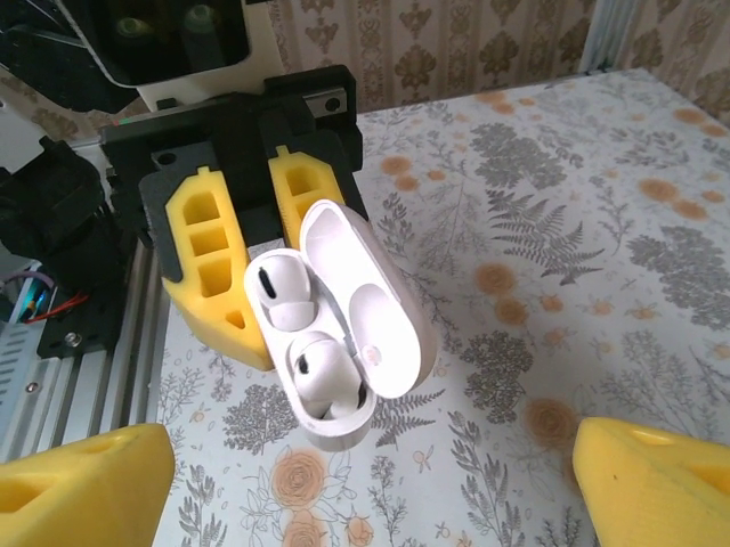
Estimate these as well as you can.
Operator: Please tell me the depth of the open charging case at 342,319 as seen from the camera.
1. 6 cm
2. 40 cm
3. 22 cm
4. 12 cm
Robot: 4
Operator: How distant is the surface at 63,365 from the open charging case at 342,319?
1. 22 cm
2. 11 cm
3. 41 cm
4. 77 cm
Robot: 3
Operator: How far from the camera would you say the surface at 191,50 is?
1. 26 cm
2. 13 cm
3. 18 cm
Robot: 2
